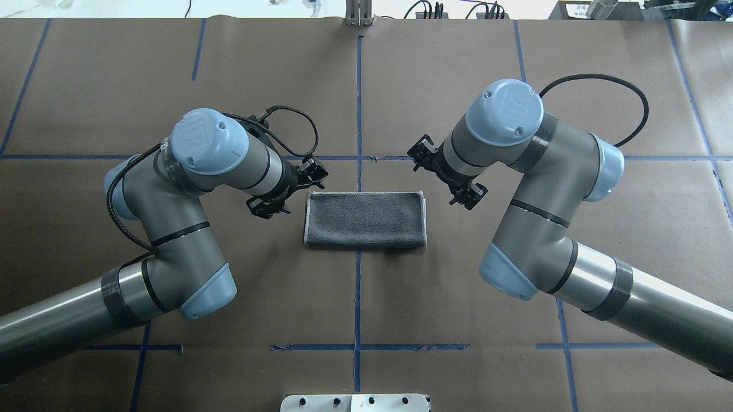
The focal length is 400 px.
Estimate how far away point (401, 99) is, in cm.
95.1
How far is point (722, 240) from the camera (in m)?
0.836
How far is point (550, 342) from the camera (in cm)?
76.1
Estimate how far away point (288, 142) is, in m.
0.913
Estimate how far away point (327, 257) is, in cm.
81.8
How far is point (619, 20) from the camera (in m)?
1.045
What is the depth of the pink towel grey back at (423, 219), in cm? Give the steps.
Edge pixels: (420, 192), (426, 246)
Real span ≈ 11.8 cm
Span in the image = √((426 − 420)² + (246 − 192)²) = 54 px
Depth = focal length × real span / span in the image = 400 × 11.8 / 54 = 87.4 cm
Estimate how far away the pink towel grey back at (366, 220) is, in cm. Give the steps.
Edge pixels: (365, 247), (366, 192)
Real span ≈ 11.9 cm
Span in the image = √((366 − 365)² + (247 − 192)²) = 55 px
Depth = focal length × real span / span in the image = 400 × 11.9 / 55 = 86.5 cm
